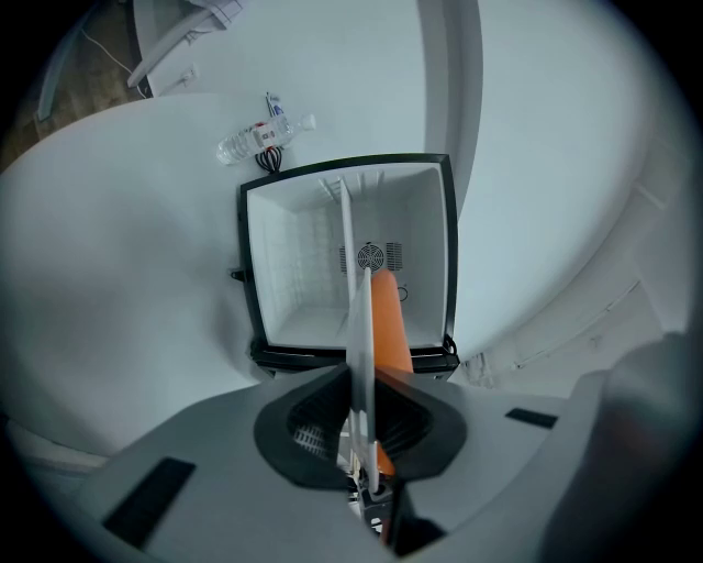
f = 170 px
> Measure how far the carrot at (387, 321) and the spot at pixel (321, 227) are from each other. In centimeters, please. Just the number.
45.4
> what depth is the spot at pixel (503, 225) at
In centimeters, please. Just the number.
62.4
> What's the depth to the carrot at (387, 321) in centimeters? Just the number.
13.5
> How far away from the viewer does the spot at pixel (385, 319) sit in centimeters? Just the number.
13.6
